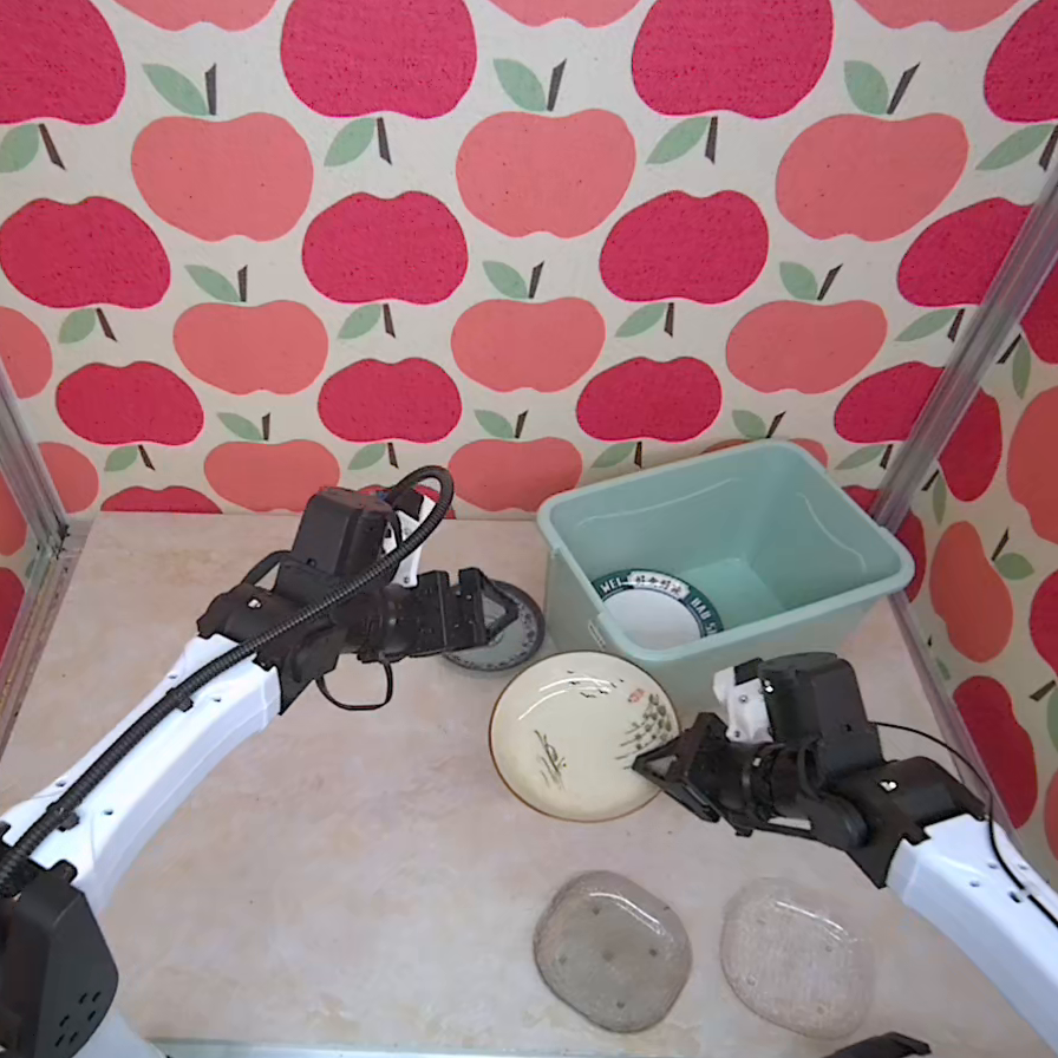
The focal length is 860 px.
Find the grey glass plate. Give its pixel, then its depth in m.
(611, 951), 0.867 m
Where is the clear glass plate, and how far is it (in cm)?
(796, 955), 85.7 cm
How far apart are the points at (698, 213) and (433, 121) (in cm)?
30.5
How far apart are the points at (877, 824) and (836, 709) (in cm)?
9.1
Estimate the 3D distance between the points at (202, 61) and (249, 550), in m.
0.588
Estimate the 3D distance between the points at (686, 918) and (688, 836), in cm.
9.9
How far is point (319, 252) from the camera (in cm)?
97.3
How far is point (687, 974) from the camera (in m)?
0.834
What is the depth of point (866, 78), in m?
0.842
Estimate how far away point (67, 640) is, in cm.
112.2
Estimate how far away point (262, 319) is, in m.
1.030
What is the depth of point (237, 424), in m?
1.153
